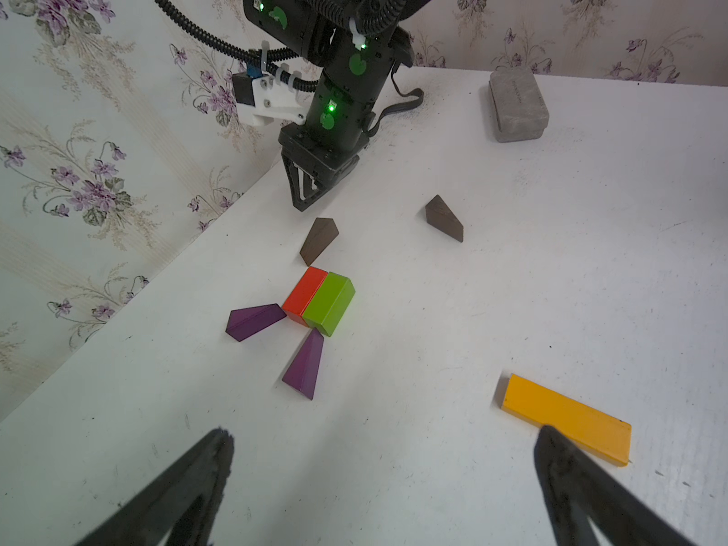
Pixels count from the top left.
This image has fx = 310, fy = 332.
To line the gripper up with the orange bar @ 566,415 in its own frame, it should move 15.0 cm to the right and 12.5 cm down.
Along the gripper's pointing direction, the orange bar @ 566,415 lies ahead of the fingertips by 11.0 cm.
